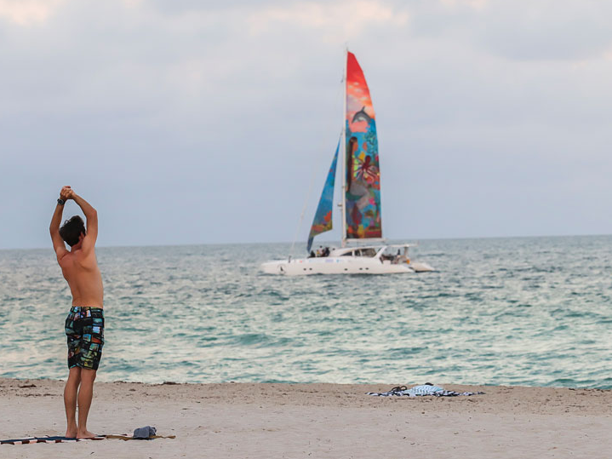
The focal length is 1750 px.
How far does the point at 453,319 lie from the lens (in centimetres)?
6520

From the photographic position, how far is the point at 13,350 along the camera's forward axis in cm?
5091

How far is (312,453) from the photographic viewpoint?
55.7ft

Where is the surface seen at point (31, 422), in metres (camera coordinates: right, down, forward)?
(-3.32, 2.33, 21.14)

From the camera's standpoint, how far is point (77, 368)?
16.9m

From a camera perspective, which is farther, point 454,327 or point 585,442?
point 454,327

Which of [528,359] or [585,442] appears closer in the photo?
[585,442]

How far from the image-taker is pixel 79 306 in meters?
16.6

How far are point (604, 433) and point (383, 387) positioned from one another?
1281cm

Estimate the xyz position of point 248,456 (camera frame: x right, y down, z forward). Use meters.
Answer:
(-0.54, 2.14, 16.58)

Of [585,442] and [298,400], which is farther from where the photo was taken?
[298,400]

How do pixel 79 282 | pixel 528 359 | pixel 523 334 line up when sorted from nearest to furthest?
pixel 79 282, pixel 528 359, pixel 523 334

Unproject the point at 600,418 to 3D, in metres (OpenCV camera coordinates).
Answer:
(3.70, 2.38, 22.10)

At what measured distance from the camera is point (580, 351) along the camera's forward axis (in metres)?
46.3

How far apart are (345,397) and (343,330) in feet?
99.0

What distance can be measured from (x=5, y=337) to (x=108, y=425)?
38.2 m

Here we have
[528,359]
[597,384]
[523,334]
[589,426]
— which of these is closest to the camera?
[589,426]

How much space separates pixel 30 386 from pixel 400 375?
9.81m

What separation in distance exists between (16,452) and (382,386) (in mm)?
16866

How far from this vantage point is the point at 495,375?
3928 centimetres

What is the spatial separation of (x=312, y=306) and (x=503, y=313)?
12.9 meters

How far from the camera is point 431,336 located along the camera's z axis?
54.6 m

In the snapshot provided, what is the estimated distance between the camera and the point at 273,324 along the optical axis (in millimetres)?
63001
